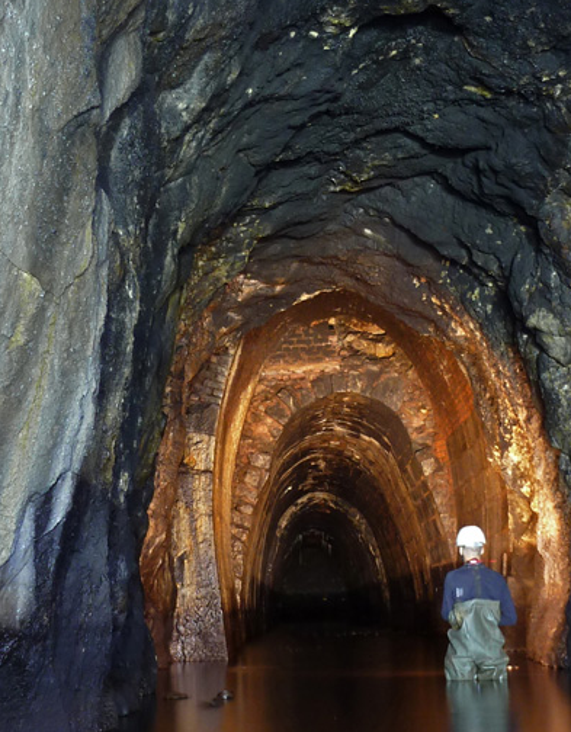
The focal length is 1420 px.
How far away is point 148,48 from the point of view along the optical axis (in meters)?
8.50

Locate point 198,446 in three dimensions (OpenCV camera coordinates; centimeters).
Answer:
(-94, 86, 1548)

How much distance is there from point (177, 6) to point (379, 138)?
3930 mm

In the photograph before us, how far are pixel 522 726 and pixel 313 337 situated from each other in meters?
10.5

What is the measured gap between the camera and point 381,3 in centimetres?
1034

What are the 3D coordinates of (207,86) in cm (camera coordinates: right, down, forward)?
(-54, -192, 968)

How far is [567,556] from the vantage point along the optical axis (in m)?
12.9

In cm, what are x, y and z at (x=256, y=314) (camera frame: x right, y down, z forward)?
(-32, -57, 1566)

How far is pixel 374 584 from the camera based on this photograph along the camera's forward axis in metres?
31.4

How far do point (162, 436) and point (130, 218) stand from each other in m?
3.73

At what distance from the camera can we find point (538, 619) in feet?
45.4

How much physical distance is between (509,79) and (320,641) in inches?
543

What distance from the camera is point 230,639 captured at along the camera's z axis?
1800 centimetres

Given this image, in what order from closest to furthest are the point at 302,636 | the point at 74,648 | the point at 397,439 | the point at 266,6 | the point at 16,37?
the point at 16,37 < the point at 74,648 < the point at 266,6 < the point at 397,439 < the point at 302,636

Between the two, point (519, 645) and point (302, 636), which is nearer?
point (519, 645)

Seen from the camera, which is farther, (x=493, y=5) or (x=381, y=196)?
(x=381, y=196)

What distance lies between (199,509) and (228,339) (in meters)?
1.94

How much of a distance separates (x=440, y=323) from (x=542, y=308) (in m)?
2.78

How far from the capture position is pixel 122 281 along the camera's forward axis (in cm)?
874

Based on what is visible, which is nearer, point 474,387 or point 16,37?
point 16,37

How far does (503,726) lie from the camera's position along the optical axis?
8.03 metres

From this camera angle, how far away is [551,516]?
1337 centimetres

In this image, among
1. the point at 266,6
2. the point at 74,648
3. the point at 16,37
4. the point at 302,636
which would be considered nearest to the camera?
the point at 16,37
